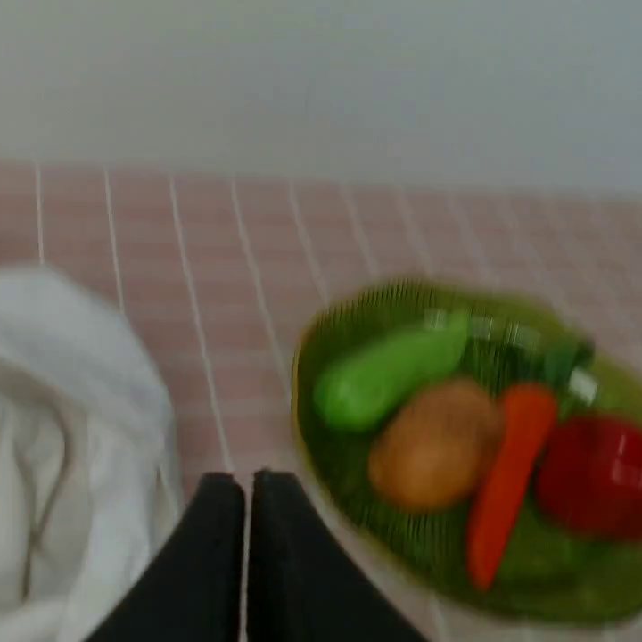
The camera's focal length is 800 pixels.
the potato at pixel <433, 451> distance to camera (inches)	16.5
the potato at pixel <433, 451> - width (inches)	2.1
